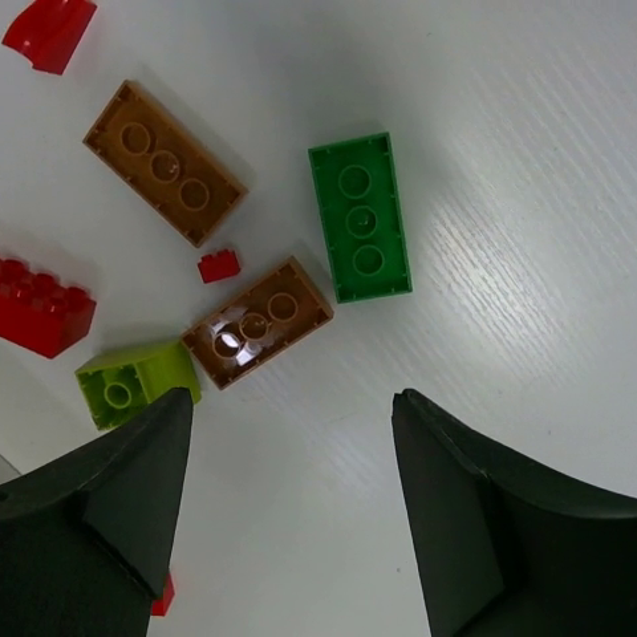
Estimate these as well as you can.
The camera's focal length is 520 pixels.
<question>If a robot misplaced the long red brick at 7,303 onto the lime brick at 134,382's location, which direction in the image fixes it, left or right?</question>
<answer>Left.</answer>
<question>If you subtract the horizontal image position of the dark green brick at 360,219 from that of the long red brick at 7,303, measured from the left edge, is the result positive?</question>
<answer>No.</answer>
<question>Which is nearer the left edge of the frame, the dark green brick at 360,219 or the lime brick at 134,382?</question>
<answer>The lime brick.</answer>
